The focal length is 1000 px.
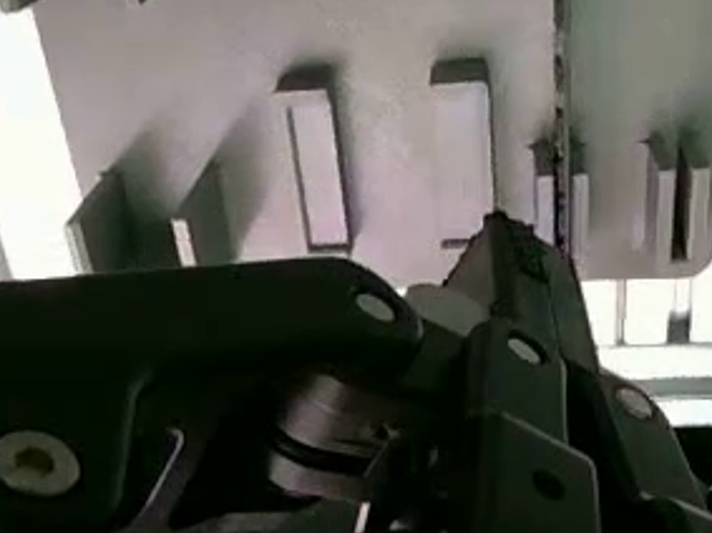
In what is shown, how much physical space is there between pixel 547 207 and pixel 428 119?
0.047 metres

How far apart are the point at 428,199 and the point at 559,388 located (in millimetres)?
210

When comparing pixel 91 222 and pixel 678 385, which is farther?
pixel 678 385

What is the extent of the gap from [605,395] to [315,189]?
20.4cm

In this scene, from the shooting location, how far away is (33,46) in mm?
325

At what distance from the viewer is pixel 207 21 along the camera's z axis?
308 millimetres

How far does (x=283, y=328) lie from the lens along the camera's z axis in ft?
0.350

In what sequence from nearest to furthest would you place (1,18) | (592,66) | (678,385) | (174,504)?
1. (174,504)
2. (592,66)
3. (1,18)
4. (678,385)

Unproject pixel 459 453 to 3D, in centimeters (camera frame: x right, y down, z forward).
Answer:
(1.1, 1.9, 10.1)

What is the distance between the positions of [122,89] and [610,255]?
0.541 feet

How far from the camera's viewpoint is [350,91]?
12.33 inches

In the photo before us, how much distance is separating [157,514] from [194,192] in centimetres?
22.0

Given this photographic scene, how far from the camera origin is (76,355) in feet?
0.297

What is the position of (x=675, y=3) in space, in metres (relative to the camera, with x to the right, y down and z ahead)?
(0.093, -0.076, 0.289)

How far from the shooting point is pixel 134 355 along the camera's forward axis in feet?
0.307

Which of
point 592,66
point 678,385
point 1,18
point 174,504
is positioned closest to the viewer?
point 174,504

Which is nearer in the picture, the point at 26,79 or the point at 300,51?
the point at 300,51

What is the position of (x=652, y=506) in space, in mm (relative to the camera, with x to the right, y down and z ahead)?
(31, 25, 101)

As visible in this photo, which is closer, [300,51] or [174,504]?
[174,504]

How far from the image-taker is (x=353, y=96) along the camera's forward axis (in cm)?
31.3

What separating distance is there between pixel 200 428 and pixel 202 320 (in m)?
0.012

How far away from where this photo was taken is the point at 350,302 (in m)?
0.116

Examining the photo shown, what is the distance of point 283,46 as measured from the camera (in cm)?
30.9
